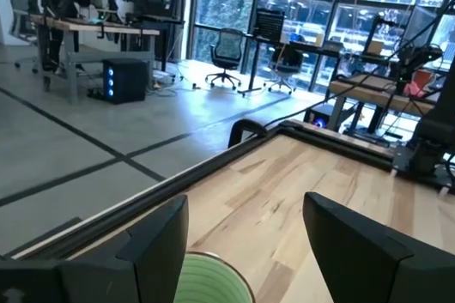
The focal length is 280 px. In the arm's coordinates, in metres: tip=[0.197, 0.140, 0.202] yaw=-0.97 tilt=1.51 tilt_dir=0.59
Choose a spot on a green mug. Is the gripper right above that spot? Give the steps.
Green mug: at (213, 287)
Spot straight below the gripper: below the picture
Gap right in the picture ≈ 0.003 m
Gap up in the picture ≈ 0.063 m
Picture right, in the arm's axes = (cos(yaw), sin(yaw)) = (cos(-0.97), sin(-0.97)) = (0.565, -0.825)
Picture up, in the arm's axes = (-sin(yaw), cos(yaw)) = (0.825, 0.565)
Move = gap right × picture right + gap up × picture up = 0.003 × (0.565, -0.825) + 0.063 × (0.825, 0.565) = (0.054, 0.033) m
Target = tip + move = (0.197, 0.140) + (0.054, 0.033) = (0.251, 0.173) m
Length of the move = √(0.054² + 0.033²) = 0.063 m
Lined up (within 0.02 m)? 0.063 ≥ 0.02, so no
